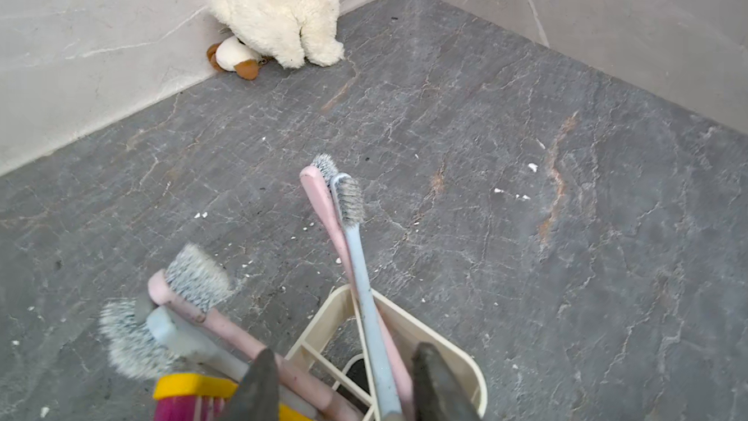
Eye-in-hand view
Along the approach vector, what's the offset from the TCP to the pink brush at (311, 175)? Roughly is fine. 8 centimeters.
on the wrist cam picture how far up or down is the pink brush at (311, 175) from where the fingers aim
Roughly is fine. Up by 1 centimeter.
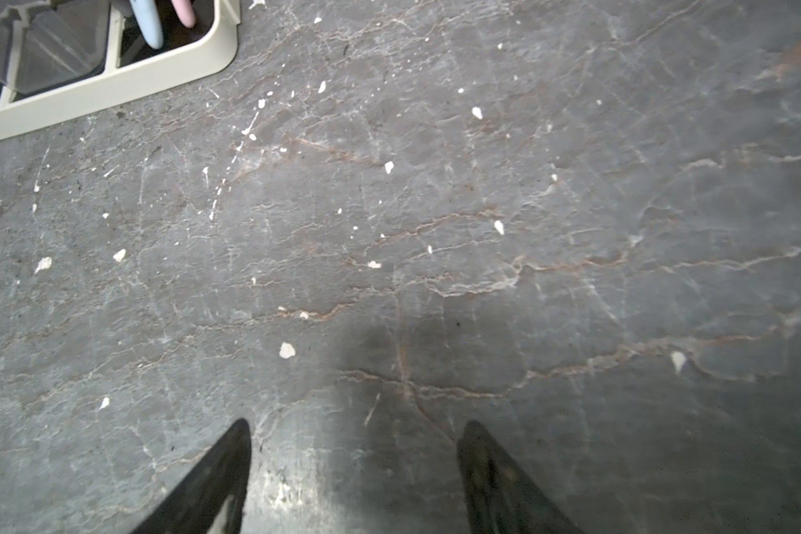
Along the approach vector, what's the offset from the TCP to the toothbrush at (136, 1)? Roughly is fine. 14 centimeters.
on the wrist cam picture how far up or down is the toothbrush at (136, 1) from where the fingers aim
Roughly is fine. Up by 13 centimeters.
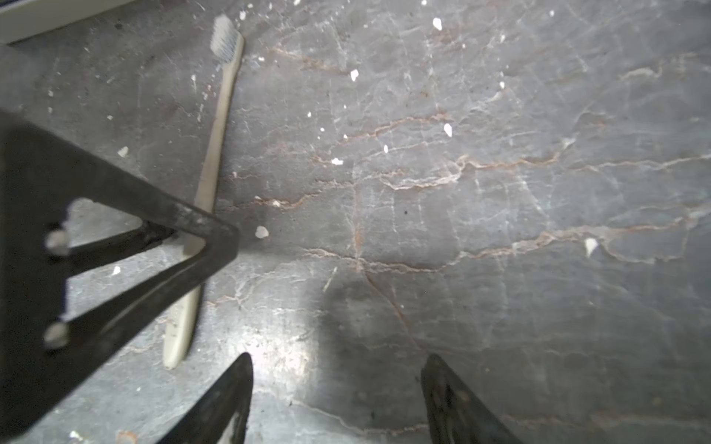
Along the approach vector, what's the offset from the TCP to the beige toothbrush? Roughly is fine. 12 centimeters.
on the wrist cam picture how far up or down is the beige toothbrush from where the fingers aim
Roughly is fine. Up by 11 centimeters.
